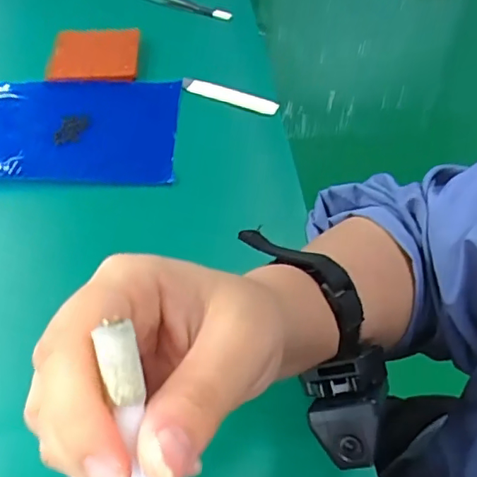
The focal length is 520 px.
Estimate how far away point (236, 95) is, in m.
0.488
